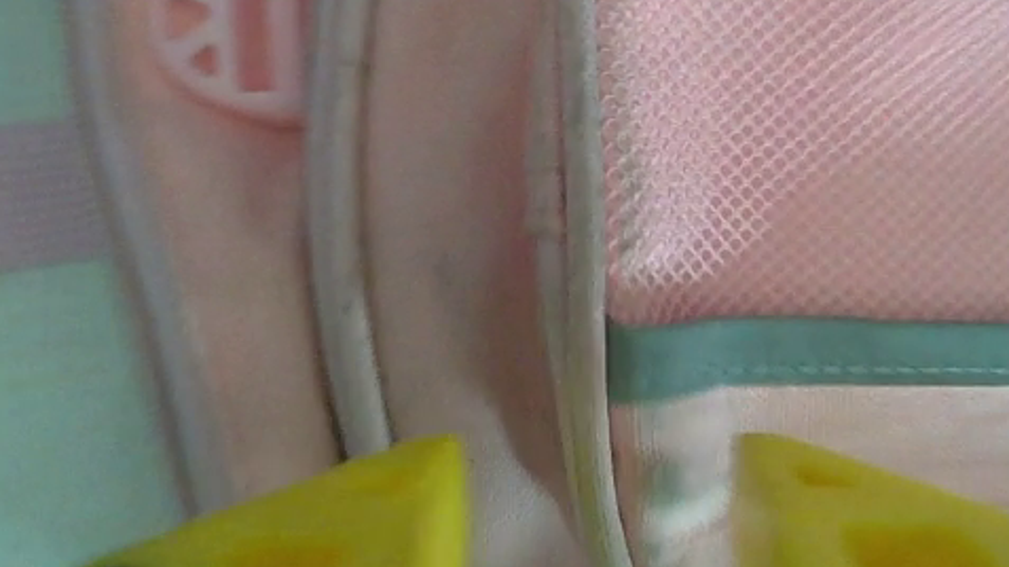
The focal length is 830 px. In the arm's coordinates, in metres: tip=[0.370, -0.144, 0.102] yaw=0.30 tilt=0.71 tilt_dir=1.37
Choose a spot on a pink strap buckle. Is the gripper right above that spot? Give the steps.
Pink strap buckle: pixel (227, 15)
Where the gripper would land: (569, 465)
Offset right in the image: about -0.043 m
Offset up in the image: about 0.064 m
Image right, in the arm's axes = (cos(yaw), sin(yaw)) = (cos(0.30), sin(0.30)) = (0.955, 0.296)
Image up, in the arm's axes = (-sin(yaw), cos(yaw)) = (-0.296, 0.955)
Move = offset right * image right + offset up * image up = -0.043 * (0.955, 0.296) + 0.064 * (-0.296, 0.955) = (-0.060, 0.048) m
Goal = tip + move = (0.370, -0.144) + (-0.060, 0.048) = (0.310, -0.096) m
Length of the move = sqrt((-0.060)^2 + 0.048^2) = 0.077 m
Lined up (within 0.02 m)? 0.077 >= 0.02, so no
